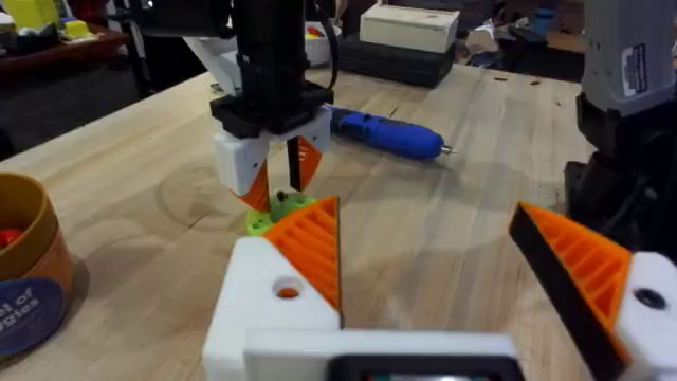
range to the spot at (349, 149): 57.3 centimetres
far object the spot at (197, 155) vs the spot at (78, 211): the spot at (197, 155)
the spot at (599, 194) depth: 44.0 centimetres
